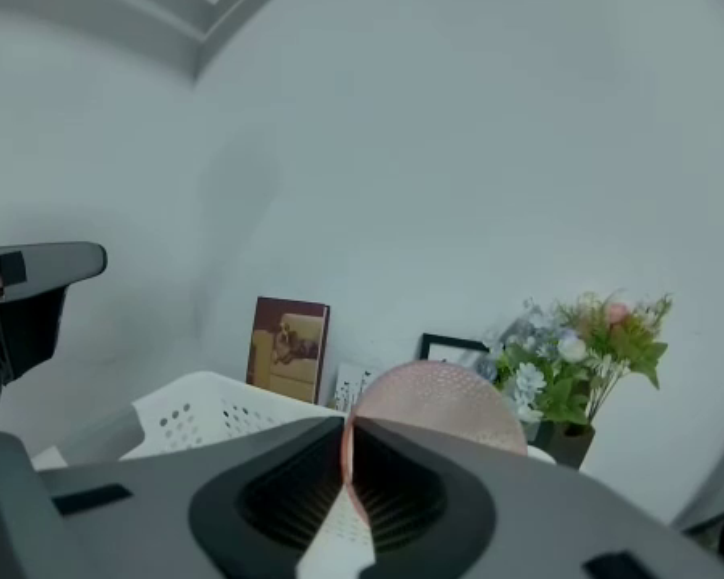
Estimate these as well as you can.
Let me know whether the spot seen at 443,399 is farther from the camera than 90 mm. Answer yes or no. -> yes
I want to know how far the spot at 423,299 is from the camera. -> 419 mm
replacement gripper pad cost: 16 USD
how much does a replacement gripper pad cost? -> A replacement gripper pad costs 16 USD.
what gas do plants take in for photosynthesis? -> Plants take in carbon dioxide for photosynthesis.
Assess if the spot at 372,365 is at a larger distance from the camera than the basket seen at 211,409. Answer yes or no. -> yes
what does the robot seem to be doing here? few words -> Moving a pink round-ended item
Where along the depth axis is the spot at 454,327, counting from the camera? -> 411 mm
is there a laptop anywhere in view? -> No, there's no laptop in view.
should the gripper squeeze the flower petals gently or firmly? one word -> Gently
